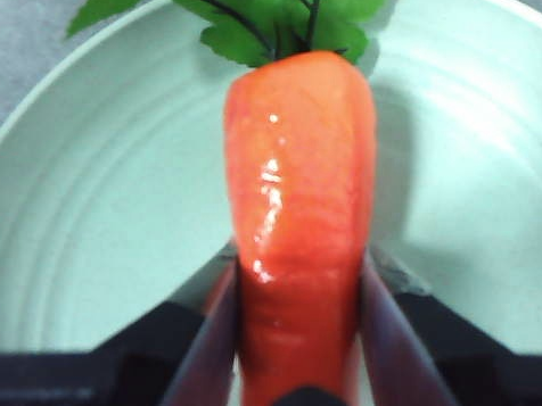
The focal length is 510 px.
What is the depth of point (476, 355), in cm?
8.0
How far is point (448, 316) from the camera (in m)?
0.094
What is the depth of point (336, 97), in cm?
11.9
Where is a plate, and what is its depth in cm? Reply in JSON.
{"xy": [515, 192], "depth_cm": 14.2}
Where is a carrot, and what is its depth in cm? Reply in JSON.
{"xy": [300, 113], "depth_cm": 11.6}
